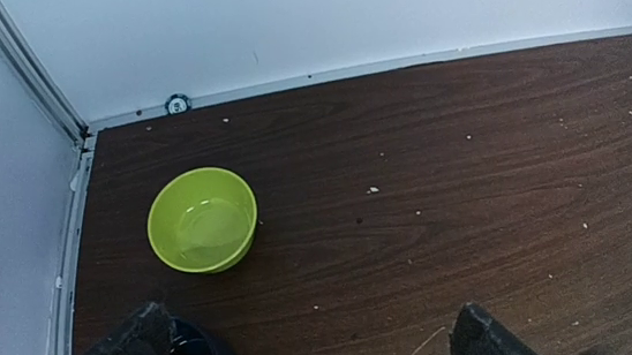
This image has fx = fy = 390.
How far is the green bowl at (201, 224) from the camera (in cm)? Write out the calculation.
Physical size ≈ 10.8 cm
Edge pixels: (202, 168), (202, 272)
Size in pixels = 272 - 168 = 104 px
Depth = focal length · physical size / size in pixels = 390 · 10.8 / 104 = 40.5 cm
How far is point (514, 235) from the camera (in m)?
0.358
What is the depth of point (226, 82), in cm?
54.9
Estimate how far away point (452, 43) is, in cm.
55.0
